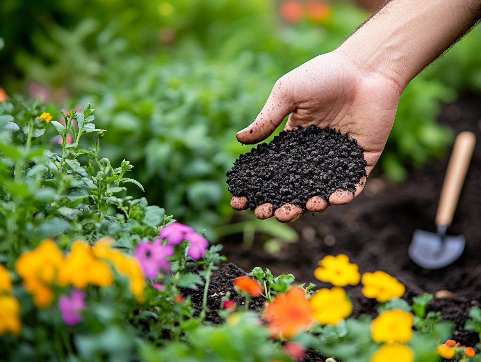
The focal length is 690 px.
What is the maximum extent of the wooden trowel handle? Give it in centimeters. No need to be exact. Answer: 15
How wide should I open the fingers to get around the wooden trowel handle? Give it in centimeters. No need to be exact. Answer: 3
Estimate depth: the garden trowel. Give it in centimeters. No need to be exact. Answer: 102
